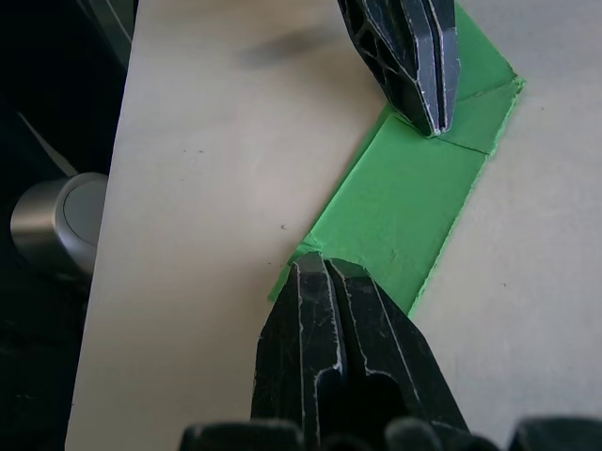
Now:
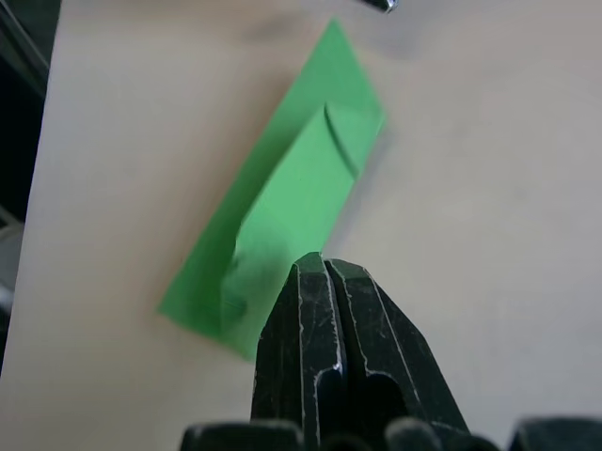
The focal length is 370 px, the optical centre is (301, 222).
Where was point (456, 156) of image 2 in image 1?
[575, 154]
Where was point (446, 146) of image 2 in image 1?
[562, 140]
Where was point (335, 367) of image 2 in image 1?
on the gripper
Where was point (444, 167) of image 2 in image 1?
[558, 167]
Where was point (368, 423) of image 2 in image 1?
on the gripper
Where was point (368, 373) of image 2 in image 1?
on the gripper
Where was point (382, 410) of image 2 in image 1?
on the gripper
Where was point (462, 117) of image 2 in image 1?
[584, 106]
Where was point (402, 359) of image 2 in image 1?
on the gripper
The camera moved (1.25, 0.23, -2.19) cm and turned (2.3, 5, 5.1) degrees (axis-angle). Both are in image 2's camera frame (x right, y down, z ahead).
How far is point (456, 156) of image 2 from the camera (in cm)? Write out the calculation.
In image 1: (575, 154)
Lens distortion: small
Corrected for the turn = (575, 154) rotated by (-2.3, -5, -5.1) degrees = (520, 152)
Parallax in x = 520 - 456 = 64 px
Pixels from centre = 520 - 301 = 219 px
Depth = (focal length * move right - pixels from centre * move ahead) / parallax = (370 * 1.25 - 219 * (-2.19)) / 64 = (462.5 - (-479.61)) / 64 = 942.11 / 64 = 14.7 cm
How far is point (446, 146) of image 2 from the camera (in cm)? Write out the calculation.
In image 1: (562, 140)
Lens distortion: small
Corrected for the turn = (562, 140) rotated by (-2.3, -5, -5.1) degrees = (507, 139)
Parallax in x = 507 - 446 = 61 px
Pixels from centre = 507 - 301 = 206 px
Depth = (focal length * move right - pixels from centre * move ahead) / parallax = (370 * 1.25 - 206 * (-2.19)) / 61 = (462.5 - (-451.14)) / 61 = 913.64 / 61 = 15.0 cm
